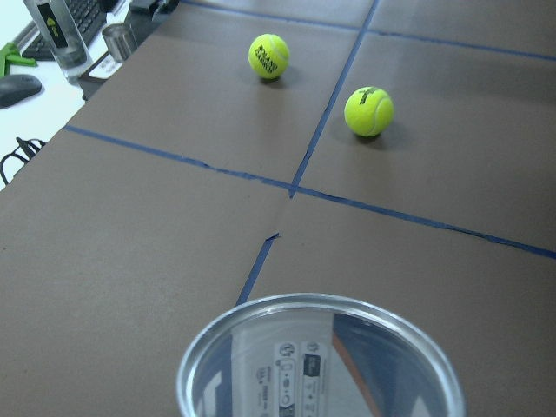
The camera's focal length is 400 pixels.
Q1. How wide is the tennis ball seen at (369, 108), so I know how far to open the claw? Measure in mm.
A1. The tennis ball seen at (369, 108): about 68 millimetres.

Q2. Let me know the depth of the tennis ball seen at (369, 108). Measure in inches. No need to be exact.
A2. Somewhere near 22 inches.

